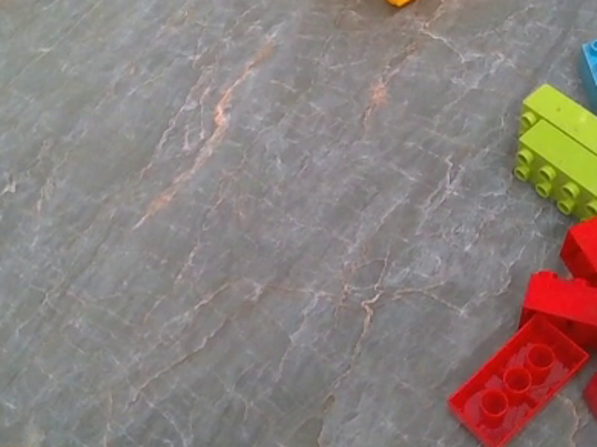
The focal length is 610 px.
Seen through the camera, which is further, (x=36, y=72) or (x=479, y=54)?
(x=36, y=72)

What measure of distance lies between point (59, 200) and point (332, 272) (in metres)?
0.21

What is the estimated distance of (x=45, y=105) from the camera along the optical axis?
489 mm

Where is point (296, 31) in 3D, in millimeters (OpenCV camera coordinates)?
(-1, -143, 460)

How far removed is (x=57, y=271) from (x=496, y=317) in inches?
11.05

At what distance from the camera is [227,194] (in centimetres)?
40.2

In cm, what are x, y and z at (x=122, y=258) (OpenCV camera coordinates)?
(-11.4, 2.3, 39.8)

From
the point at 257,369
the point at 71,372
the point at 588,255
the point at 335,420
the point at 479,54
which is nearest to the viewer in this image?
the point at 588,255

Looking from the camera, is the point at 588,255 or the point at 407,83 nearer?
the point at 588,255

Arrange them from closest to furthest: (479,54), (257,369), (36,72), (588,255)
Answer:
(588,255)
(257,369)
(479,54)
(36,72)

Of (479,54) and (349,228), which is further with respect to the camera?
(479,54)

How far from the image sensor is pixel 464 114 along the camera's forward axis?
0.39 metres

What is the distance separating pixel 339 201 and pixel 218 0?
0.737 feet

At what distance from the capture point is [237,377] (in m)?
0.34

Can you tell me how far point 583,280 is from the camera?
11.18 inches

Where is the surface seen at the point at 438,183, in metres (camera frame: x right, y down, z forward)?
(0.086, -0.024, 0.367)

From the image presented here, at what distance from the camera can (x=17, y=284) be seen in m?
0.41

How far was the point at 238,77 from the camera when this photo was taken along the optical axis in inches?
17.77

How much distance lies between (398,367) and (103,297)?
7.57 inches

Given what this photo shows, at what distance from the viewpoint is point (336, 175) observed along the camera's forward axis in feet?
1.27

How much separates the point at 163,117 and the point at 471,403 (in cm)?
29.6

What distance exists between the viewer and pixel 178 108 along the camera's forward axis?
17.76 inches

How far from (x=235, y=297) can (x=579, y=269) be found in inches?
7.61
